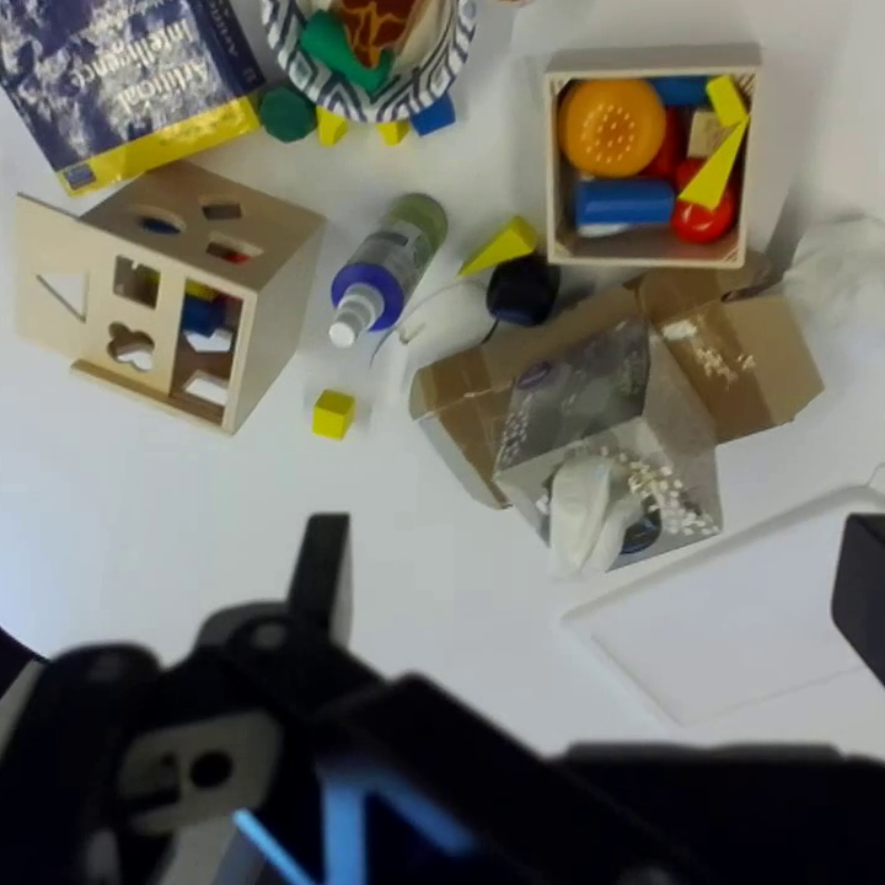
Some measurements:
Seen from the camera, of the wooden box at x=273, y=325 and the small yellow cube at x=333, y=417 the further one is the small yellow cube.
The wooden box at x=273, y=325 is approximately 236 millimeters in width.
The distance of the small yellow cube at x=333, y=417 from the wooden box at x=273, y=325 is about 151 millimeters.
